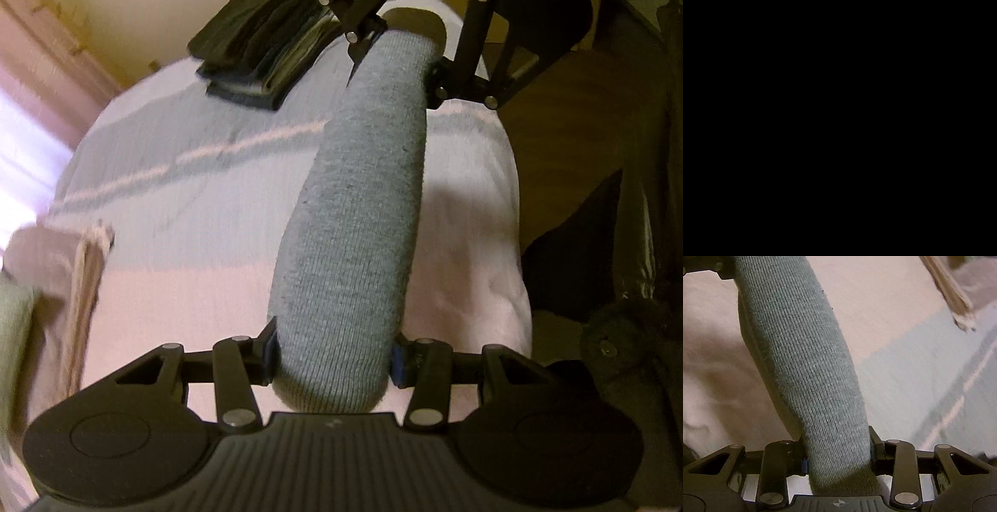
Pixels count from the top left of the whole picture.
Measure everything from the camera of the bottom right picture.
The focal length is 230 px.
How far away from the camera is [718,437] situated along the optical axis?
0.358 meters

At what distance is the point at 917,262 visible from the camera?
70.4 cm

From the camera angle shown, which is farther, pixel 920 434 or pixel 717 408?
pixel 920 434

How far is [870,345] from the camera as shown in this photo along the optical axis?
0.556m

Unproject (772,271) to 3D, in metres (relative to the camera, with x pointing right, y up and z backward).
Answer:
(-0.034, 0.056, -0.101)

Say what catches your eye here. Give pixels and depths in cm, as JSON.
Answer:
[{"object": "pale grey-blue striped blanket", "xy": [947, 376], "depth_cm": 67.4}]

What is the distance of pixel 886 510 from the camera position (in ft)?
0.180

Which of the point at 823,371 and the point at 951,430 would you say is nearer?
the point at 823,371

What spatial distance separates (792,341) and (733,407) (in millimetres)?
329

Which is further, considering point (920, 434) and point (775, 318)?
point (920, 434)

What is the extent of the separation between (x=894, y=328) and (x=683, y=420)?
1.787 ft

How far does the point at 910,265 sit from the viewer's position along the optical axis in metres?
0.680

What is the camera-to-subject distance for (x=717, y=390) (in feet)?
1.204

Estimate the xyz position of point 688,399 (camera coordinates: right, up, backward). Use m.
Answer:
(-0.268, -0.029, -0.341)

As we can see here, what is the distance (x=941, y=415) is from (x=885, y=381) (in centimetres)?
23.3

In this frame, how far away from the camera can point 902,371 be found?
0.591 metres

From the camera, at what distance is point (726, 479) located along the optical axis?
0.064 metres

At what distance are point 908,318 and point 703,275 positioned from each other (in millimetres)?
552
